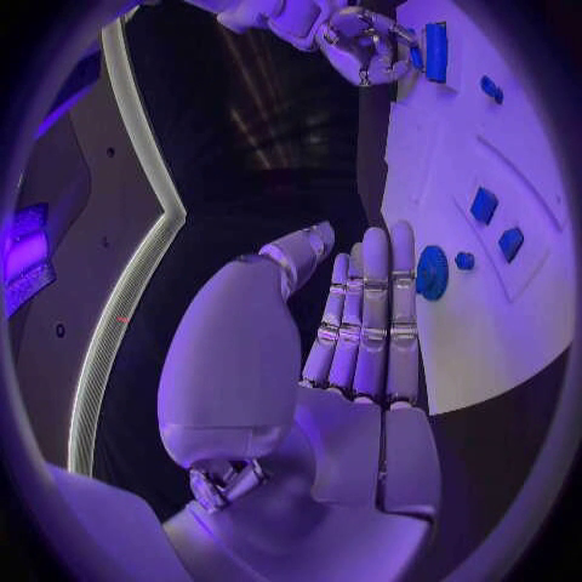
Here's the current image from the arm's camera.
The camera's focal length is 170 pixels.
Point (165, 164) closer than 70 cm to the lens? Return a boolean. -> false
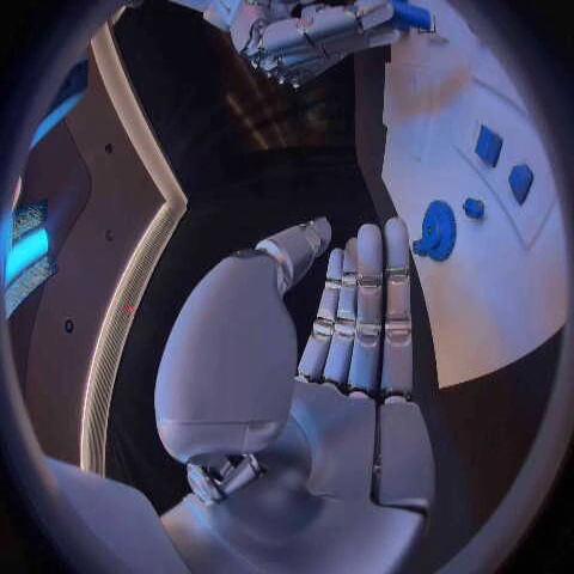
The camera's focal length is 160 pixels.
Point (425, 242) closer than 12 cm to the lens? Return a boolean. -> false
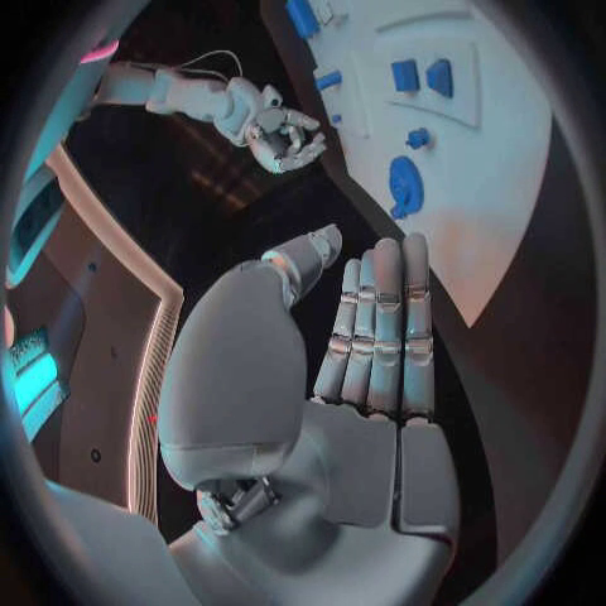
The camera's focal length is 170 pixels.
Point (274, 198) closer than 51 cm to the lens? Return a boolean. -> false
